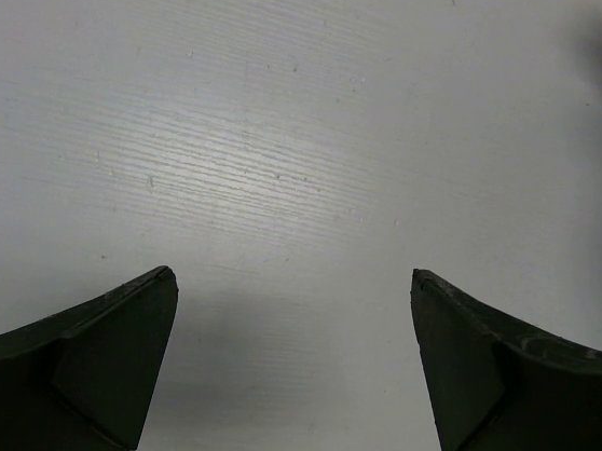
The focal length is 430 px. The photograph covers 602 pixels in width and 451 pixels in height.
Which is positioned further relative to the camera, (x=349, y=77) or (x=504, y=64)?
(x=504, y=64)

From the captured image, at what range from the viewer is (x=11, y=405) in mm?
68

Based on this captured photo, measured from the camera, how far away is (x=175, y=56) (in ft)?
0.862

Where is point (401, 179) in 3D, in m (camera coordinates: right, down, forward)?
(0.073, -0.033, 0.304)

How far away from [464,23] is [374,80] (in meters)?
0.092

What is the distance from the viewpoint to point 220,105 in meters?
0.270

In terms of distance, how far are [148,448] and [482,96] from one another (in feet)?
1.109

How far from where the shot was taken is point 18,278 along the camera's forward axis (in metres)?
0.237

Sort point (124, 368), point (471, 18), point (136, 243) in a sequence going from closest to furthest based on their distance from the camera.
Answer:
point (124, 368), point (136, 243), point (471, 18)

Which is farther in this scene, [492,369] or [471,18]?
[471,18]

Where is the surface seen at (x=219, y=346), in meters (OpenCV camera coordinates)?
(-0.051, 0.076, 0.266)

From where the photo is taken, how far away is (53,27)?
9.62 inches

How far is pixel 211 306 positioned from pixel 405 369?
0.476 feet

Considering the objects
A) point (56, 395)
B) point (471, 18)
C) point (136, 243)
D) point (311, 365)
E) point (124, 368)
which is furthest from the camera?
point (471, 18)

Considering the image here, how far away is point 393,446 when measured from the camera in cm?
29.7

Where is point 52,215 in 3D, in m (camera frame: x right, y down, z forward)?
(-0.142, -0.006, 0.242)

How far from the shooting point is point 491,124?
32.7cm

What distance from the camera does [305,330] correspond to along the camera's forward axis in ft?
0.925

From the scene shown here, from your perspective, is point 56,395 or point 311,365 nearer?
point 56,395

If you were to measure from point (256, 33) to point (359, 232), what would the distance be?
149mm

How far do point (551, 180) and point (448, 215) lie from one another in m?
0.104

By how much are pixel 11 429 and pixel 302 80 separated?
25.8 cm

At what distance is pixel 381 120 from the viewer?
301mm
